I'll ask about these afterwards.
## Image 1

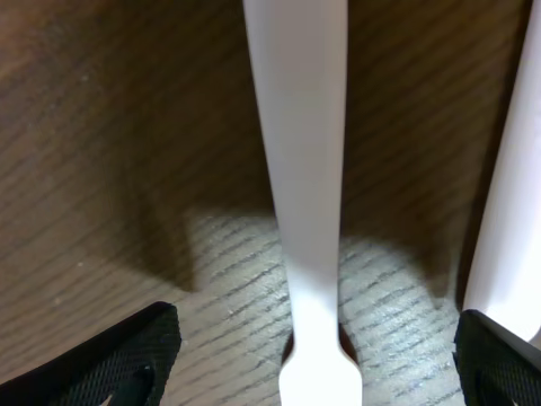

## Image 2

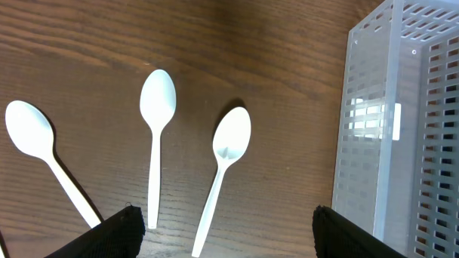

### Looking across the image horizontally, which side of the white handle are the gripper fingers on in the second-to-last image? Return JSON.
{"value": "left"}

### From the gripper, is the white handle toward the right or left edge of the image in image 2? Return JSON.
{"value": "left"}

